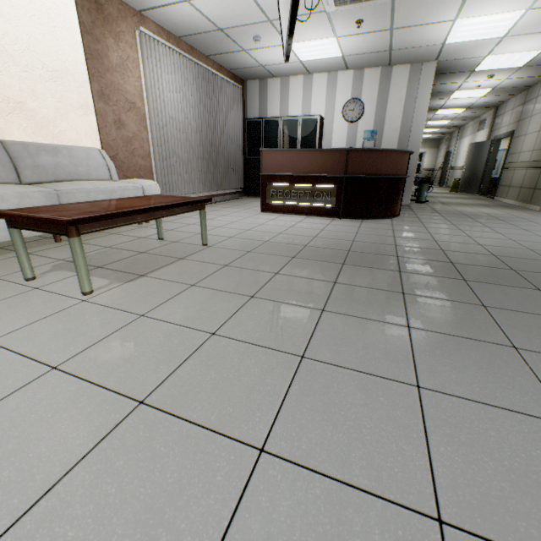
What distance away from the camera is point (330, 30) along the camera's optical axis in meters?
5.02

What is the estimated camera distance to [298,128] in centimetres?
741

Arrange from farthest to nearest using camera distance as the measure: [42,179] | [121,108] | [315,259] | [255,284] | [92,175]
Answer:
[121,108] → [92,175] → [42,179] → [315,259] → [255,284]

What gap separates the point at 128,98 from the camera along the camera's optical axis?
464 cm

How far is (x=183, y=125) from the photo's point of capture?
578cm

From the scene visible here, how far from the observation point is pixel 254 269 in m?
2.44

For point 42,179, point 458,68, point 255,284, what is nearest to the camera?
point 255,284

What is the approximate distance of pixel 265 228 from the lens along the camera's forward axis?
4.11 m

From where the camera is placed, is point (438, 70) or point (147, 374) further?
point (438, 70)

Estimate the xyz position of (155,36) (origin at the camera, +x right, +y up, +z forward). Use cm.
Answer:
(-204, 416, 482)

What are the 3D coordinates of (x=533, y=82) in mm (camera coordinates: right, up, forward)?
(7464, 5332, 7668)

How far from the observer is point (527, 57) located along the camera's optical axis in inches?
237

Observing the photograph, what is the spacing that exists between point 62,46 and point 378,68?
6.69 m

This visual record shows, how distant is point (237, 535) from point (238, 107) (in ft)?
28.9

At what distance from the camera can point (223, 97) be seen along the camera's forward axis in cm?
695

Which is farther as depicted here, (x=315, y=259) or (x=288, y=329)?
(x=315, y=259)

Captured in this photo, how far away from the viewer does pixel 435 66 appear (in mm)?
6383

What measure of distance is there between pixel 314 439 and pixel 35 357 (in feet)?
4.28

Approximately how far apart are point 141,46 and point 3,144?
2.98m

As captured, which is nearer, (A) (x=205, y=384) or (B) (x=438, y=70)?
(A) (x=205, y=384)

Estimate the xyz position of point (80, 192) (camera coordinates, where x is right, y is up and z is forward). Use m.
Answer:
(-2.26, 0.93, 3.22)

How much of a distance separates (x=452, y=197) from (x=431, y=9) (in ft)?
23.5

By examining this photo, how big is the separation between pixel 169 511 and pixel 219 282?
5.02ft
